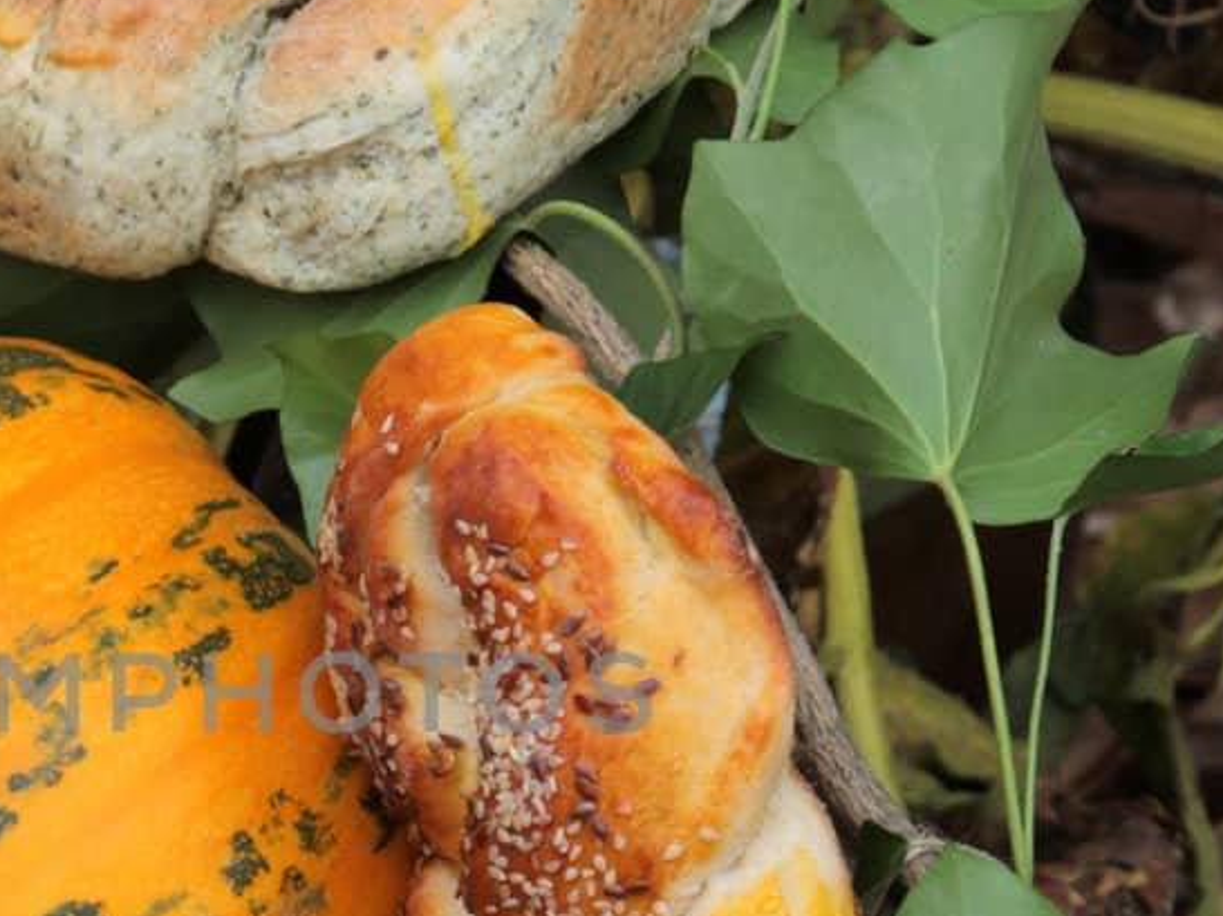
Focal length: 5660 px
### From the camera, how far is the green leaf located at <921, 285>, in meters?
I'd estimate 1.080 m.

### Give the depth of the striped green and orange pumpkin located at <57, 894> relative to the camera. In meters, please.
It's about 1.143 m away.

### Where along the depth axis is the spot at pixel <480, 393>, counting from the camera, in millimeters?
Close to 1064 mm.

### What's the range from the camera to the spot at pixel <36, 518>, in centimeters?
That's 117.6 cm.

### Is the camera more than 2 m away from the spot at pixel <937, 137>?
No.

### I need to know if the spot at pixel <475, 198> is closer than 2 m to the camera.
Yes.

